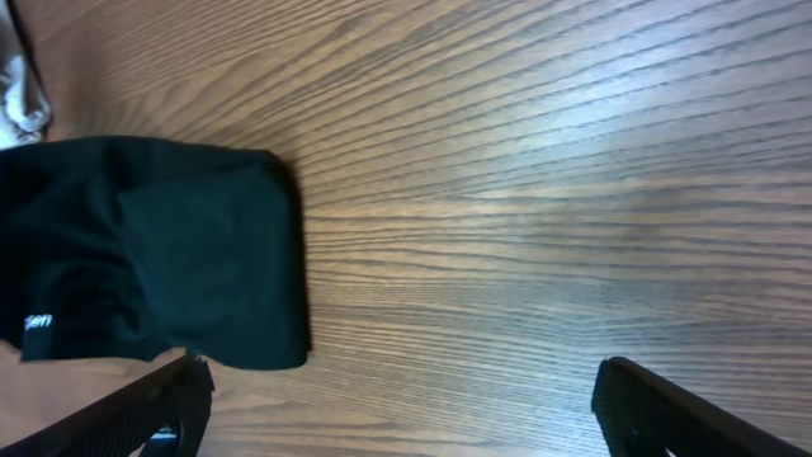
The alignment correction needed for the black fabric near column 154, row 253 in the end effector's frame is 20.5 centimetres left and 8.8 centimetres down.
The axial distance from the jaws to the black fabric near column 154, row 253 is 22.2 centimetres.
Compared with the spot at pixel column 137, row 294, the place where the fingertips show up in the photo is lower.
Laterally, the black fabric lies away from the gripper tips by 20.5 centimetres left.
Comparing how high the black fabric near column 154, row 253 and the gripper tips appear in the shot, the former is higher.
